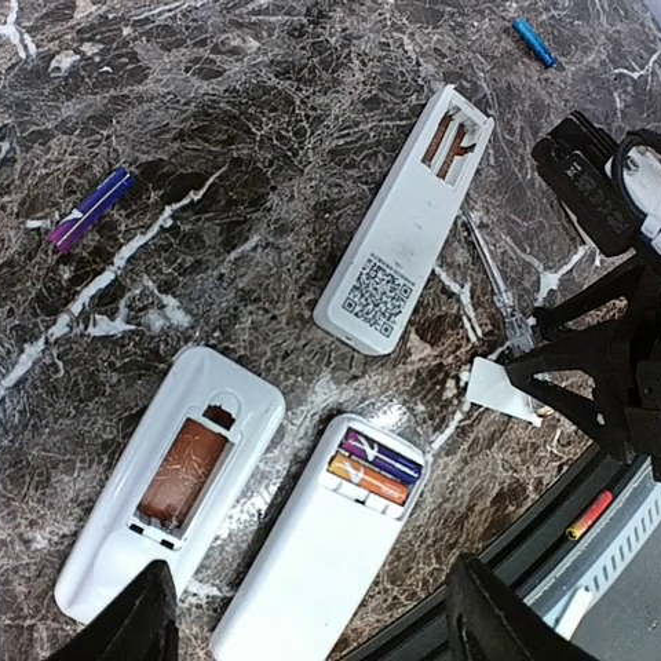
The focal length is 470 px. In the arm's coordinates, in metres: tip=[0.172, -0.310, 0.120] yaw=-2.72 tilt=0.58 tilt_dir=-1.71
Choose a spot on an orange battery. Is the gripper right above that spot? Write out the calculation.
Orange battery: at (371, 478)
Where the gripper would land: (235, 483)
Error right in the image ~ 0.062 m
Error up in the image ~ -0.005 m
Image right, in the arm's axes = (cos(yaw), sin(yaw)) = (cos(-2.72), sin(-2.72)) = (-0.912, -0.409)
Image up, in the arm's axes = (-sin(yaw), cos(yaw)) = (0.409, -0.912)
Move = error right * image right + error up * image up = 0.062 * (-0.912, -0.409) + (-0.005) * (0.409, -0.912) = (-0.059, -0.021) m
New position = tip + move = (0.172, -0.310) + (-0.059, -0.021) = (0.113, -0.331) m
Distance to move = sqrt((-0.059)**2 + (-0.021)**2) = 0.063 m
Lined up (within 0.02 m)? 0.063 >= 0.02, so no
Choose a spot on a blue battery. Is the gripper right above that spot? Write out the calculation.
Blue battery: at (533, 42)
Where the gripper would land: (235, 483)
Error right in the image ~ 0.208 m
Error up in the image ~ 0.268 m
Image right, in the arm's axes = (cos(yaw), sin(yaw)) = (cos(-2.72), sin(-2.72)) = (-0.912, -0.409)
Image up, in the arm's axes = (-sin(yaw), cos(yaw)) = (0.409, -0.912)
Move = error right * image right + error up * image up = 0.208 * (-0.912, -0.409) + 0.268 * (0.409, -0.912) = (-0.080, -0.329) m
New position = tip + move = (0.172, -0.310) + (-0.080, -0.329) = (0.092, -0.639) m
Distance to move = sqrt((-0.080)**2 + (-0.329)**2) = 0.339 m
Lined up (within 0.02 m)? 0.339 >= 0.02, so no
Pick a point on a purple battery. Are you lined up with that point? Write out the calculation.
Purple battery: at (88, 210)
Where the gripper would land: (235, 483)
Error right in the image ~ -0.059 m
Error up in the image ~ 0.111 m
Image right, in the arm's axes = (cos(yaw), sin(yaw)) = (cos(-2.72), sin(-2.72)) = (-0.912, -0.409)
Image up, in the arm's axes = (-sin(yaw), cos(yaw)) = (0.409, -0.912)
Move = error right * image right + error up * image up = -0.059 * (-0.912, -0.409) + 0.111 * (0.409, -0.912) = (0.099, -0.077) m
New position = tip + move = (0.172, -0.310) + (0.099, -0.077) = (0.271, -0.387) m
Distance to move = sqrt(0.099**2 + (-0.077)**2) = 0.125 m
Lined up (within 0.02 m)? 0.125 >= 0.02, so no
